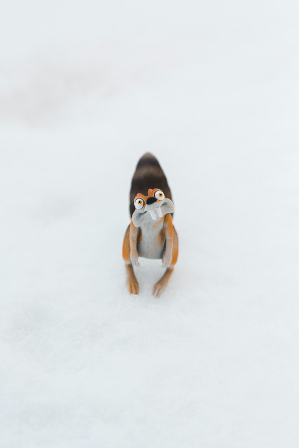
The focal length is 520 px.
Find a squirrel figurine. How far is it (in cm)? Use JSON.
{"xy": [150, 223], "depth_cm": 28.6}
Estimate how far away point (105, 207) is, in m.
0.38
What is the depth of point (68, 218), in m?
0.37
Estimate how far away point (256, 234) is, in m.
0.35
